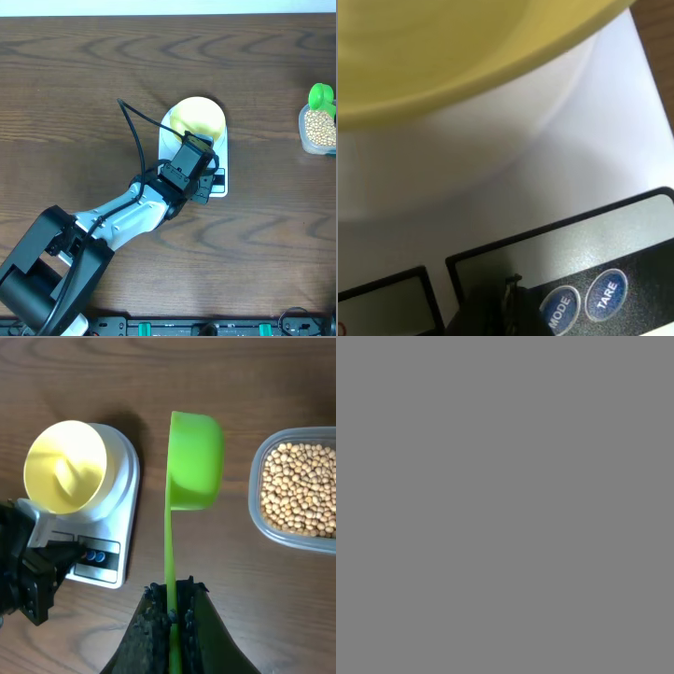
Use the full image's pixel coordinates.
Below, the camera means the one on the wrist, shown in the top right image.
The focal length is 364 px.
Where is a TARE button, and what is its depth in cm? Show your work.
Position in the image: (606, 296)
Opposite edges: (587, 314), (625, 275)
Size in the image = √((625 − 587)² + (314 − 275)²) = 54 px
Actual size ≈ 1.5 cm
Distance from the camera = focal length × actual size ÷ size in the image = 364 × 1.5 ÷ 54 = 10.1 cm
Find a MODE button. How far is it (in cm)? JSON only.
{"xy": [556, 308], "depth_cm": 9.9}
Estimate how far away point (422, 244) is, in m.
0.09
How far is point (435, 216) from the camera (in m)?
0.09
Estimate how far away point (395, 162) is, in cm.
9.0
